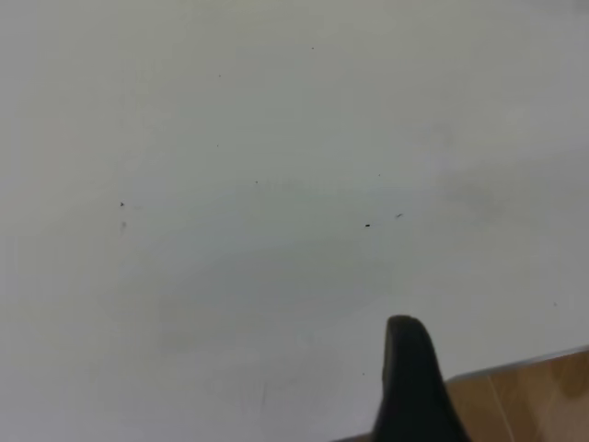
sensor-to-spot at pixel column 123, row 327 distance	44 cm.
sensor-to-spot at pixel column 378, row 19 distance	57 cm.
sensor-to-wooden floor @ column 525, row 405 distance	43 cm.
